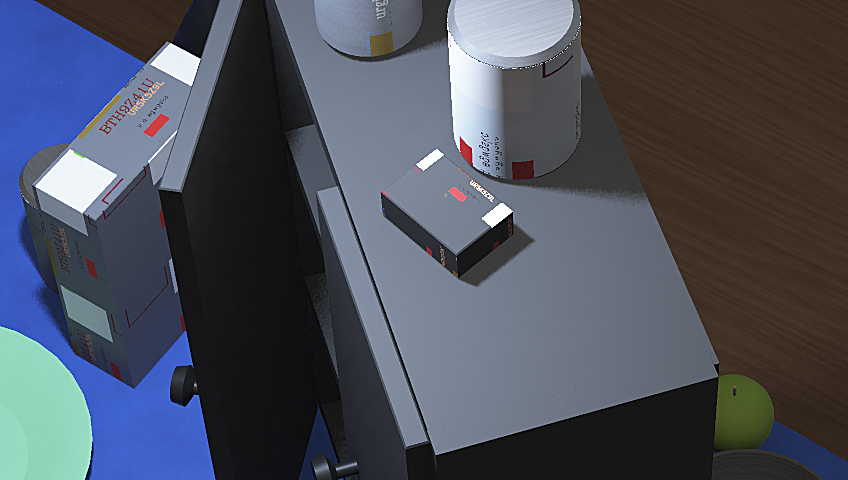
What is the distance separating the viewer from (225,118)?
1.747 meters

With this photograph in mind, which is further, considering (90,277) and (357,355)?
(90,277)

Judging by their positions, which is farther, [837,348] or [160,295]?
[837,348]

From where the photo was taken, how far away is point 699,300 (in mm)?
3161

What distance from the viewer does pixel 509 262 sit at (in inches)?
63.91

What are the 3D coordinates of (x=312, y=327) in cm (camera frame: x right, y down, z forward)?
(-8.1, 6.3, 208.4)

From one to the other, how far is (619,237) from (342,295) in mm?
165

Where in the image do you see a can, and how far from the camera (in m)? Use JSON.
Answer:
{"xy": [515, 84], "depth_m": 1.582}

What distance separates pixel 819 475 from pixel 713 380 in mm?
583

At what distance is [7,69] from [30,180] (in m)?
0.250

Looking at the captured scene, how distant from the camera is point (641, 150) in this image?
3.287 metres

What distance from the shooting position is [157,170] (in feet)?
6.800

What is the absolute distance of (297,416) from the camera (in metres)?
2.107

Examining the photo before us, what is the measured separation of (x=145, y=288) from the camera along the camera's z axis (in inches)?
84.33

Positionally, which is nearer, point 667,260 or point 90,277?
point 667,260

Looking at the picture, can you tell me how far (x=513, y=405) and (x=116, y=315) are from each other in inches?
24.52

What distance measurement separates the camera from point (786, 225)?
3216 millimetres

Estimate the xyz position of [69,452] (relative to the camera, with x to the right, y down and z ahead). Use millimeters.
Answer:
(-266, 159, 2154)
